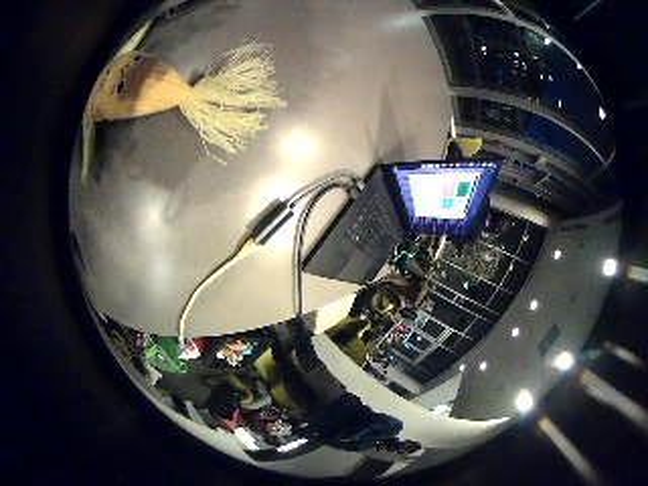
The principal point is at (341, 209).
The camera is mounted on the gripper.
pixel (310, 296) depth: 12.2 inches
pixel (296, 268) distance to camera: 9.9 inches
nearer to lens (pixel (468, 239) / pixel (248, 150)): pixel (248, 150)
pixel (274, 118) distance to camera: 5.9 inches
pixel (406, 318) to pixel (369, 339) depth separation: 54.7 inches
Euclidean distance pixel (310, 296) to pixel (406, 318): 200.2 inches
